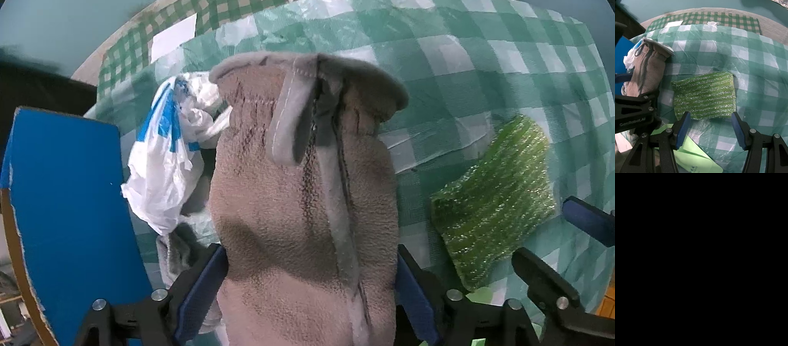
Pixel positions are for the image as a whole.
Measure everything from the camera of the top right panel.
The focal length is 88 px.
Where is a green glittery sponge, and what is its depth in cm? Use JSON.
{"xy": [704, 96], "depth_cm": 14.2}
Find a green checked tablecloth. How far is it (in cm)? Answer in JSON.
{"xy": [763, 71], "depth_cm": 14.4}
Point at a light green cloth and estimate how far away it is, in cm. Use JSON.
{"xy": [694, 160], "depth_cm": 13.9}
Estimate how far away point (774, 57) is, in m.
0.142
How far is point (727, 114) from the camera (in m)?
0.139
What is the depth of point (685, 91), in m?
0.145
